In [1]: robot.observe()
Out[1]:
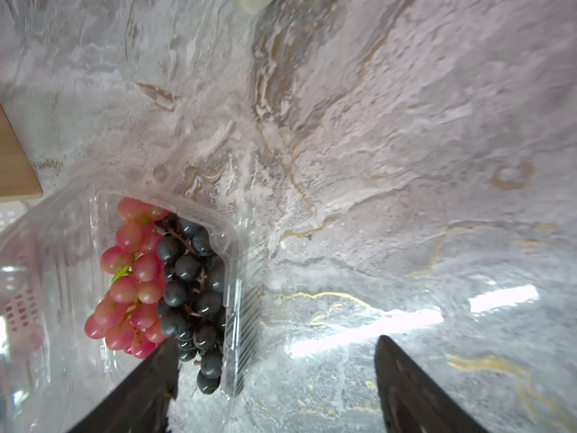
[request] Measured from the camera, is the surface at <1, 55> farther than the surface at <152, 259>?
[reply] Yes
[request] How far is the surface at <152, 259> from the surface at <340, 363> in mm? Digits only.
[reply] 151
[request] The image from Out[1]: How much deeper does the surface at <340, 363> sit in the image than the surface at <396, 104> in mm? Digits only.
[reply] 41
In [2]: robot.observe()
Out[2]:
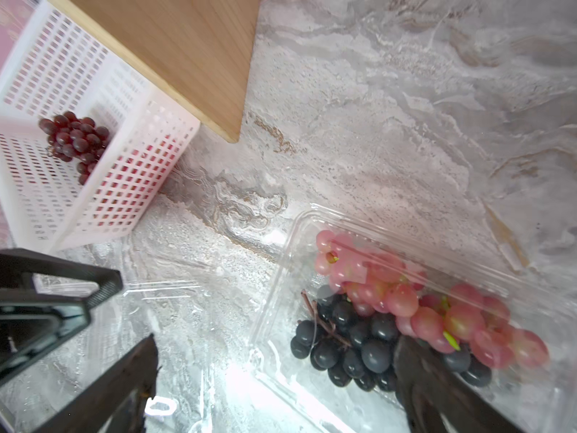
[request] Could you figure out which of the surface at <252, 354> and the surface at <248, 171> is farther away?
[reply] surface at <248, 171>
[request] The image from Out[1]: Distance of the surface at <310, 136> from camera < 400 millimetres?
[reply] Yes
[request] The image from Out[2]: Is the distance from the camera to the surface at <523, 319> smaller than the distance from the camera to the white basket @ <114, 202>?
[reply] Yes
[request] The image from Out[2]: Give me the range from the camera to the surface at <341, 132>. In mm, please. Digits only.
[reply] 257
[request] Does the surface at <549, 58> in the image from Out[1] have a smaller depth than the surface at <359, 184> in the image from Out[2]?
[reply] Yes
